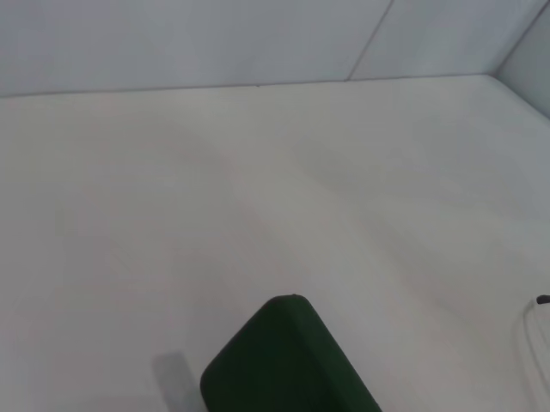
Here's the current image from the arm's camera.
### Between the surface at (125, 156) and the surface at (520, 386), how far is it?
The 3D distance between the surface at (520, 386) and the surface at (125, 156) comes to 30 centimetres.

### quick check: the surface at (43, 70) or the surface at (54, 305) closer to cam?
Measured from the camera, the closer of the surface at (43, 70) and the surface at (54, 305) is the surface at (54, 305).

### Please tell me the depth of the surface at (240, 269) as seen from the camera.
The surface at (240, 269) is at a depth of 32 centimetres.

### From this vantage point, how far off is the surface at (211, 19)?
The distance from the camera to the surface at (211, 19) comes out to 39 centimetres.

### If I'm looking through this camera, how far away is the surface at (15, 184)?
Measured from the camera, the surface at (15, 184) is 30 centimetres away.

### how far away is the surface at (520, 386) from the camera in this shot
The distance from the camera to the surface at (520, 386) comes out to 34 centimetres.

### Is distance camera to the surface at (125, 156) smaller than 16 centimetres? (yes/no)
No

